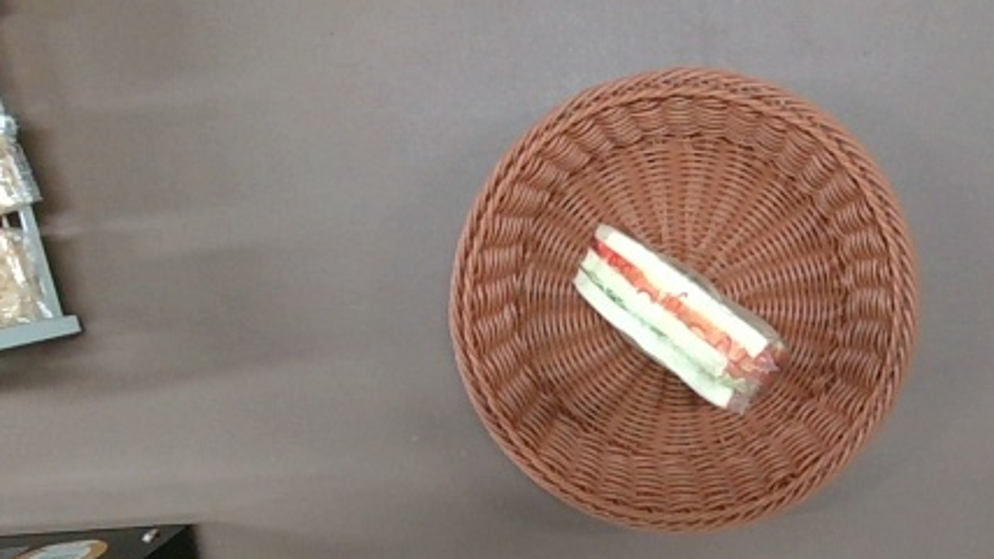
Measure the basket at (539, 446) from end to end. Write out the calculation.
Real size ≈ 29.3 cm
Opposite edges: (451, 300), (916, 300)
Size in pixels = 916 - 451 = 465 px
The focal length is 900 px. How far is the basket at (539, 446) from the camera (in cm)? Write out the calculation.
Distance = focal length · real size / size in pixels = 900 · 29.3 / 465 = 56.7 cm
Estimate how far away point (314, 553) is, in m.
0.658
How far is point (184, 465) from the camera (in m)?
0.650
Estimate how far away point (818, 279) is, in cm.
60.6
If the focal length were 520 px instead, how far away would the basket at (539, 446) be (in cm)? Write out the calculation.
Distance = focal length · real size / size in pixels = 520 · 29.3 / 465 = 32.8 cm
